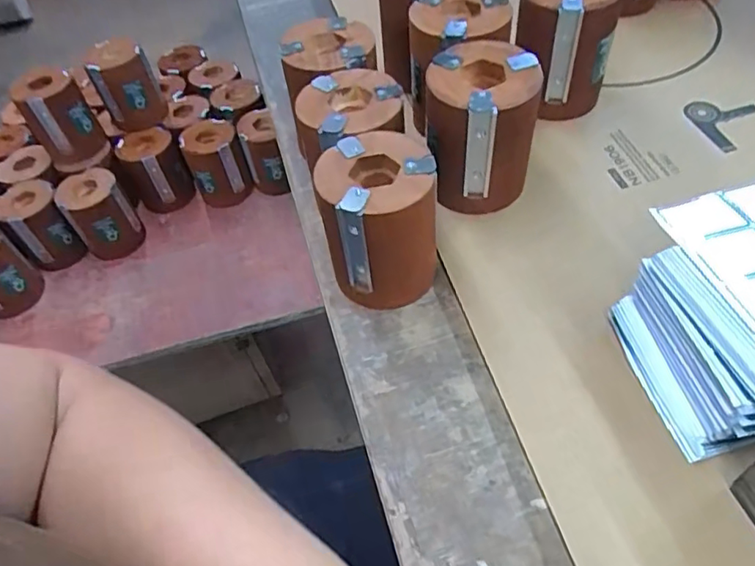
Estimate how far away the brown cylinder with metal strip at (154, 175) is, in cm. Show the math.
Edges: (135, 131), (178, 209)
True size ≈ 13.0 cm
Size in pixels = √((178 − 135)² + (209 − 131)²) = 89 px
Focal length ≈ 570 px
Distance = focal length × true size / size in pixels = 570 × 13.0 / 89 = 83.3 cm
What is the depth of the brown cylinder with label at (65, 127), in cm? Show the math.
Edges: (30, 71), (92, 166)
True size ≈ 15.2 cm
Size in pixels = √((92 − 30)² + (166 − 71)²) = 113 px
Distance = focal length × true size / size in pixels = 570 × 15.2 / 113 = 76.7 cm
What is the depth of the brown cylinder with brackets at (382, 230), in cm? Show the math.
Edges: (375, 131), (375, 309)
True size ≈ 12.5 cm
Size in pixels = 309 − 131 = 178 px
Distance = focal length × true size / size in pixels = 570 × 12.5 / 178 = 40.0 cm
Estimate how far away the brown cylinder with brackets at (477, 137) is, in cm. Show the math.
Edges: (482, 40), (482, 214)
True size ≈ 13.4 cm
Size in pixels = 214 − 40 = 174 px
Distance = focal length × true size / size in pixels = 570 × 13.4 / 174 = 43.9 cm
